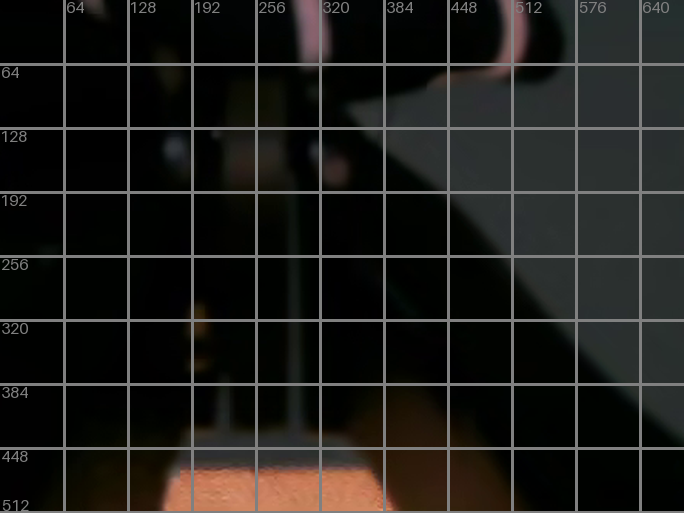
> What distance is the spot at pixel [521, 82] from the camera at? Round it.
approximately 22 cm
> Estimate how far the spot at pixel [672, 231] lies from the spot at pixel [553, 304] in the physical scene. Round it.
approximately 4 cm
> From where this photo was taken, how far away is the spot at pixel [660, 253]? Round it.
approximately 23 cm
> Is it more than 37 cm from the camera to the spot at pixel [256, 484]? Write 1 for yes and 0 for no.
0
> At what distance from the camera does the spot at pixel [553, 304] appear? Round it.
approximately 23 cm
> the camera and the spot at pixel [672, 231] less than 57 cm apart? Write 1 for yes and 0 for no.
1
